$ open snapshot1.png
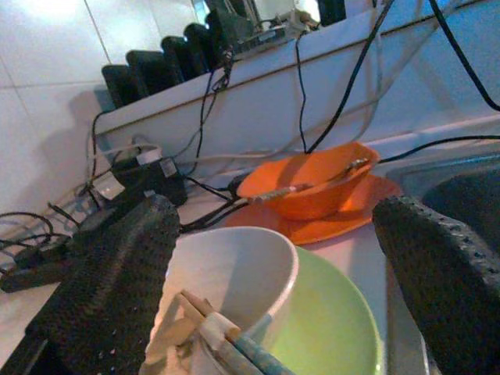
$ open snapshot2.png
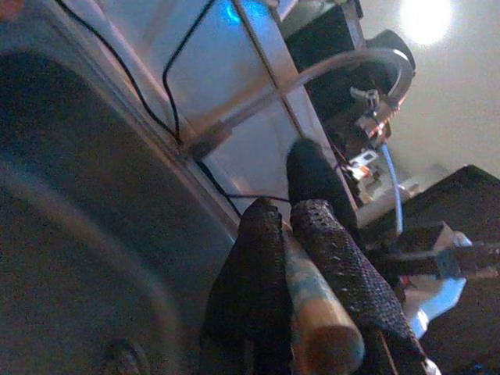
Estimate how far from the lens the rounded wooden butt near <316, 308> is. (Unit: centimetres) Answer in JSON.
{"estimate_cm": 5.4}
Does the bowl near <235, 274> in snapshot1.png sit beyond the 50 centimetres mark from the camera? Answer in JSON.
{"estimate": false}
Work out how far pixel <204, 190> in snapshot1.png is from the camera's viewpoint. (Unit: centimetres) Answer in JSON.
{"estimate_cm": 66.9}
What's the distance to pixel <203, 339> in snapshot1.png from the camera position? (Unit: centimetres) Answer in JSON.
{"estimate_cm": 14.4}
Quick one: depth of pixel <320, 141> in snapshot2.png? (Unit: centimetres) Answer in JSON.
{"estimate_cm": 59.1}
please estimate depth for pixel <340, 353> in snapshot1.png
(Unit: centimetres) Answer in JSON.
{"estimate_cm": 19.3}
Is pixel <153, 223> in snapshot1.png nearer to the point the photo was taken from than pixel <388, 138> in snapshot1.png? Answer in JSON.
{"estimate": true}
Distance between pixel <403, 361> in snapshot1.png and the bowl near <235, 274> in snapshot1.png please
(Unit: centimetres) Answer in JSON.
{"estimate_cm": 13.5}
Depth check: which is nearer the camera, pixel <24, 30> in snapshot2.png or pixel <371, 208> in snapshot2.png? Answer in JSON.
{"estimate": "pixel <24, 30> in snapshot2.png"}
